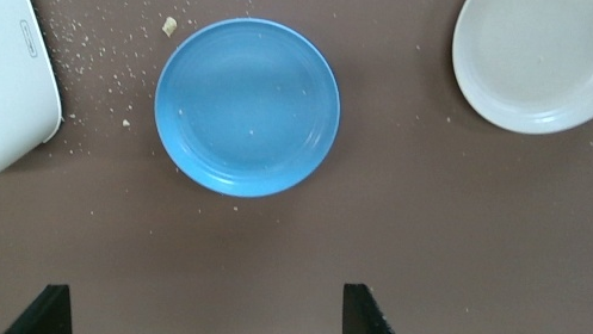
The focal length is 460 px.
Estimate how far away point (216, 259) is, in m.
0.58
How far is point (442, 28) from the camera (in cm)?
48.7
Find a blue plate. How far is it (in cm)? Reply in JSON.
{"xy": [248, 97], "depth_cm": 51.0}
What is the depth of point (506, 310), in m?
0.58
